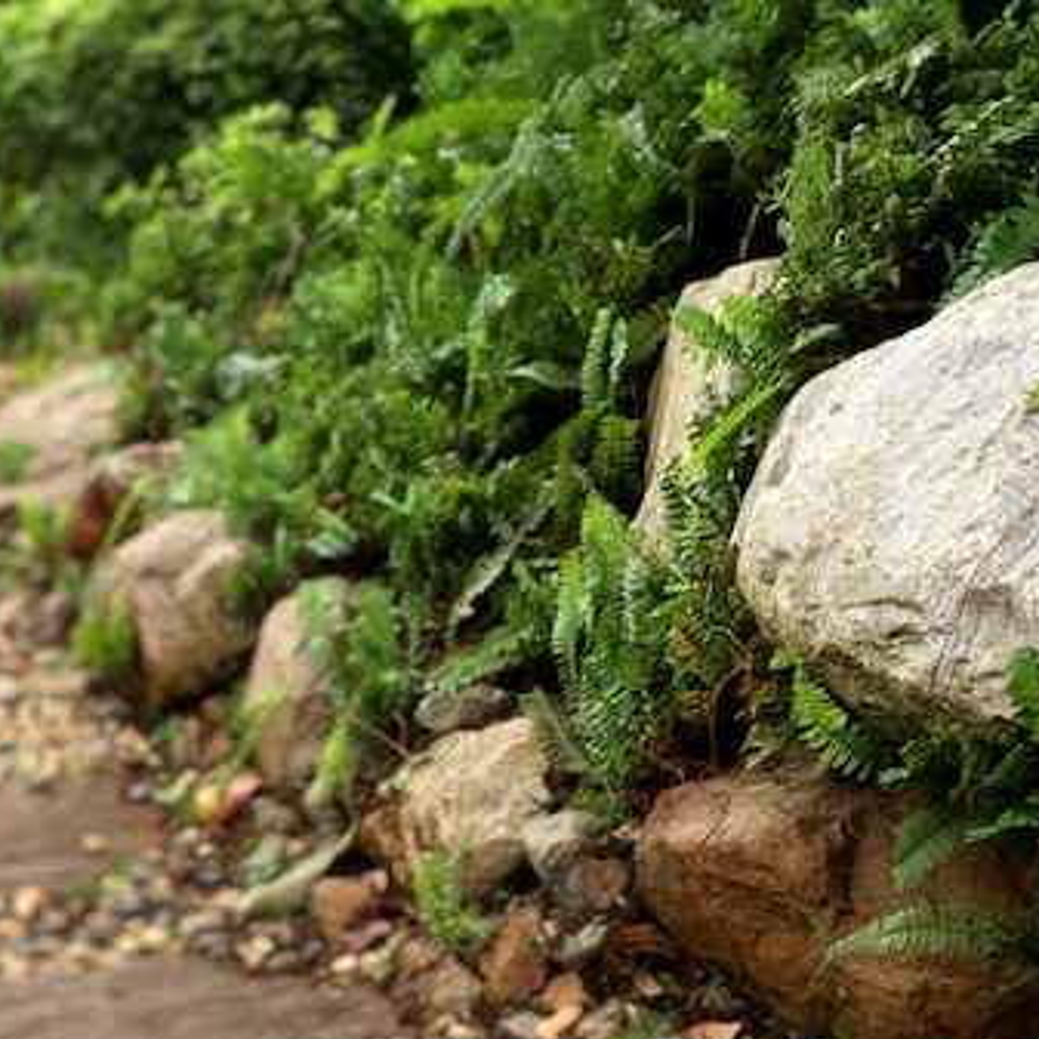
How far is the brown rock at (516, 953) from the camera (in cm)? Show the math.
Endpoints: (516, 905), (516, 1004)
Real size ≈ 19.9 cm
Apparent size = 1004 - 905 = 99 px
Focal length ≈ 2130 px
Distance = focal length · real size / apparent size = 2130 · 19.9 / 99 = 428.2 cm
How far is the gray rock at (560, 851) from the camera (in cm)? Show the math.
Endpoints: (535, 875), (607, 819)
Real size ≈ 18.4 cm
Apparent size = √((607 - 535)² + (875 - 819)²) = 91 px
Distance = focal length · real size / apparent size = 2130 · 18.4 / 91 = 430.7 cm
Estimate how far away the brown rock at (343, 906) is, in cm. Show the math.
Endpoints: (307, 905), (379, 905)
Real size ≈ 16.0 cm
Apparent size = 379 - 307 = 72 px
Distance = focal length · real size / apparent size = 2130 · 16.0 / 72 = 473.3 cm
